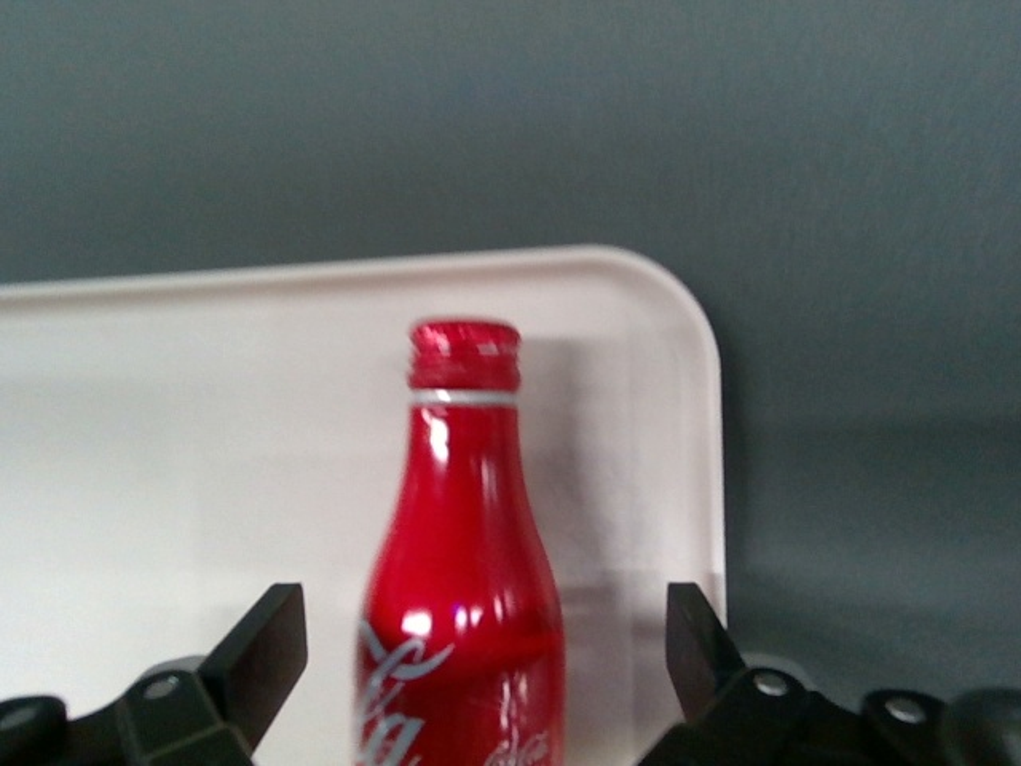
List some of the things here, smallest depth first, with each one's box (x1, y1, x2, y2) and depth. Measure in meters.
- red coca-cola bottle: [356, 321, 565, 766]; 0.137 m
- white plastic tray: [0, 247, 724, 766]; 0.205 m

